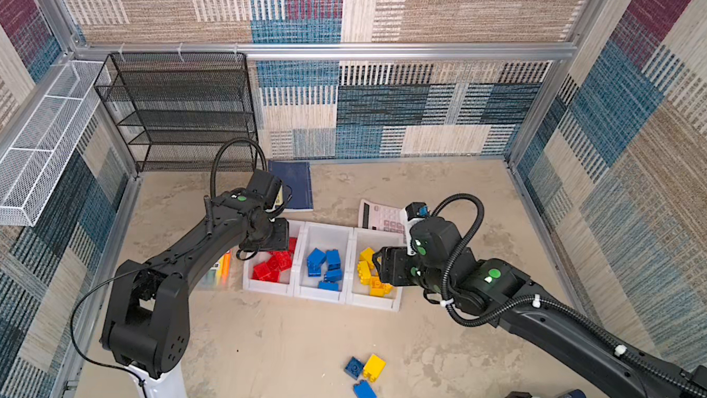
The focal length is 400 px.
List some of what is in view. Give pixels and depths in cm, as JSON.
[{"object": "blue lego", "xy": [363, 391], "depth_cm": 82.3}, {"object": "white wire mesh basket", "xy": [15, 188], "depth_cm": 71.9}, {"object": "black wire shelf rack", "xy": [177, 110], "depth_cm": 111.2}]
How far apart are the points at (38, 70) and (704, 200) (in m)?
1.283
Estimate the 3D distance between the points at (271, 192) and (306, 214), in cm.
35.7
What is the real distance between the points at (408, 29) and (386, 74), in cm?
13.2
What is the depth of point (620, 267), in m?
0.851
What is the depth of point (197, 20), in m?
0.911
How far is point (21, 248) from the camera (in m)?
0.789
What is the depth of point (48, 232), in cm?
86.7
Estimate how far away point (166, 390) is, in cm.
56.9
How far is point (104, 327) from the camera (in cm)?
50.4
